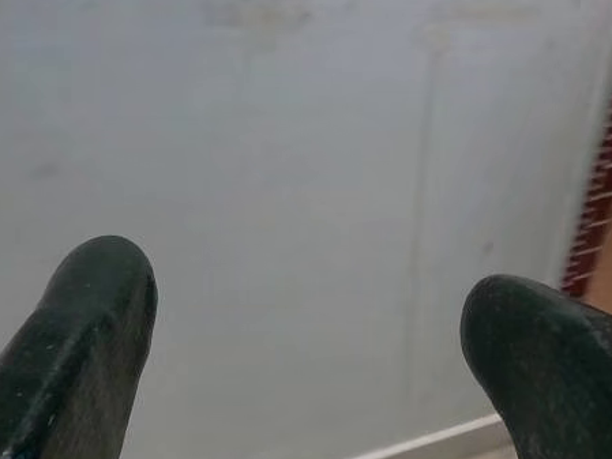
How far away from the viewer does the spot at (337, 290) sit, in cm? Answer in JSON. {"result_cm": 81.4}
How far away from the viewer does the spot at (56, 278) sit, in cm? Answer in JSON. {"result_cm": 8.6}
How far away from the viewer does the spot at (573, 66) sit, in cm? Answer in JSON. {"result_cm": 83.5}
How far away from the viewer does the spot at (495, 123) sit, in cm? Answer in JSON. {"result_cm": 81.2}
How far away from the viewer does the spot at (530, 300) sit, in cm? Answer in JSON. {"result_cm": 9.1}
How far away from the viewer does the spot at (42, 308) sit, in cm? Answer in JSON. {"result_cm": 7.5}
